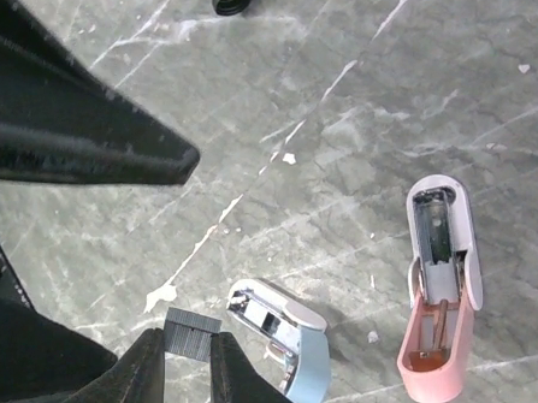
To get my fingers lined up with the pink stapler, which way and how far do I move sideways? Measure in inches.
For the pink stapler: 4.5 inches right.
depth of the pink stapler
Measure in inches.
The depth is 9.4 inches.
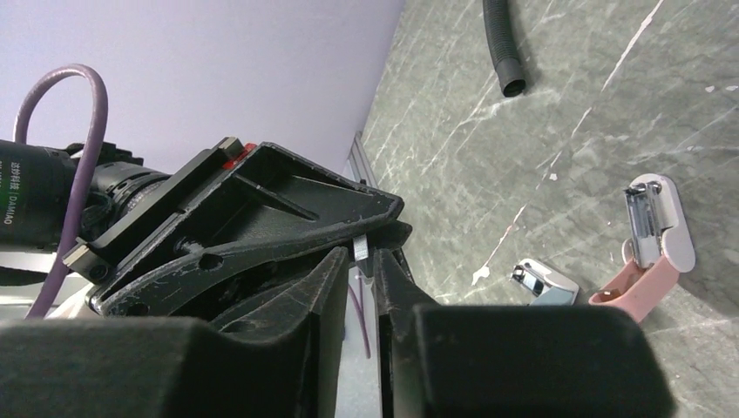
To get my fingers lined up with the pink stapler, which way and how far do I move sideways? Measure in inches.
For the pink stapler: 6.8 inches right.
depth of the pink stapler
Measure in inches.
The depth is 8.7 inches.
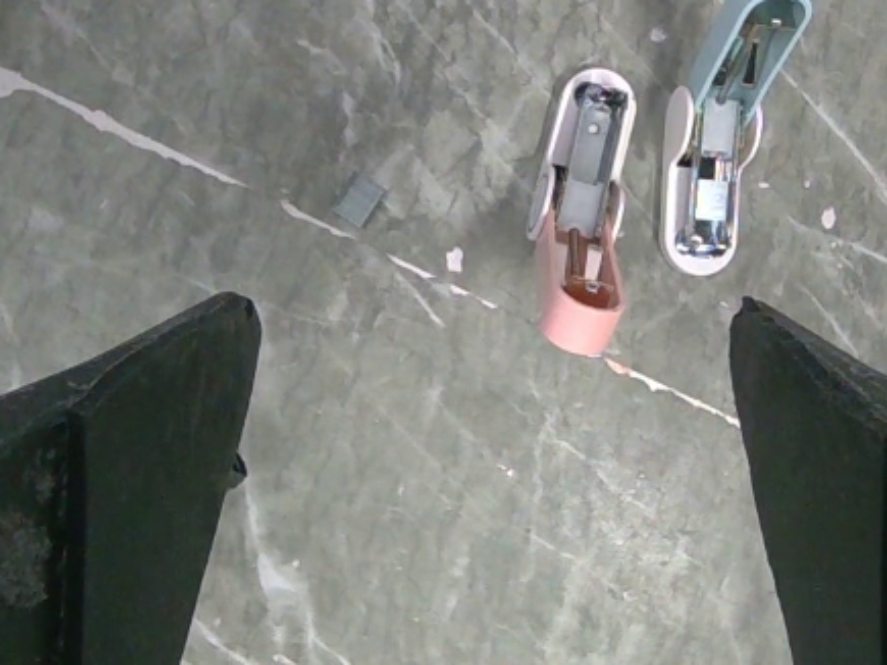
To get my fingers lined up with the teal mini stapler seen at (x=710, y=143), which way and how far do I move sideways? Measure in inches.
For the teal mini stapler seen at (x=710, y=143): 2.7 inches right.
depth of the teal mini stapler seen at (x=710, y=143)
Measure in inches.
The depth is 12.2 inches.
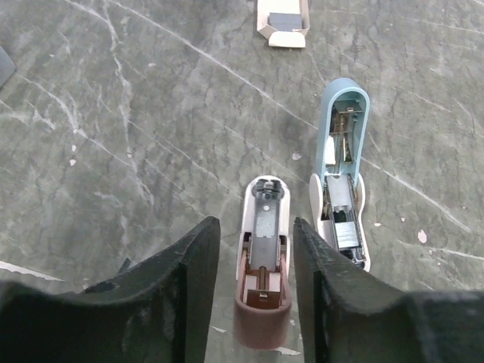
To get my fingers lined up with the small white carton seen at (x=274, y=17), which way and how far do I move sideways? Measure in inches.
For the small white carton seen at (x=274, y=17): 0.3 inches right.
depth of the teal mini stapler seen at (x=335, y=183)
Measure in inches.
The depth is 7.9 inches.
